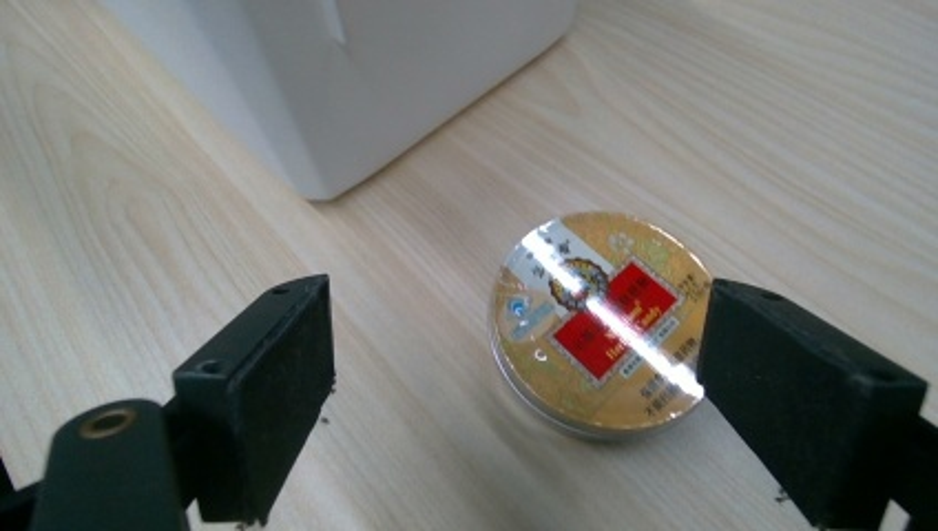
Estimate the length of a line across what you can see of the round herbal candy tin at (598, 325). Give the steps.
True size ≈ 7.1 cm
Edges: (590, 437), (607, 214)
Size in pixels = sqrt((607 - 590)^2 + (437 - 214)^2) = 224 px
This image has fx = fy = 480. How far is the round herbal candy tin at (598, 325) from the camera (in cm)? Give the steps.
Depth = focal length * true size / size in pixels = 480 * 7.1 / 224 = 15.2 cm
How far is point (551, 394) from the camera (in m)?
0.132
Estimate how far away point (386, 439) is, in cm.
14.9
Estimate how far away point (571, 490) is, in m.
0.142
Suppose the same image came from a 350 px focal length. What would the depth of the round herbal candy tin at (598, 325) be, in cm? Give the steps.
Depth = focal length * true size / size in pixels = 350 * 7.1 / 224 = 11.1 cm
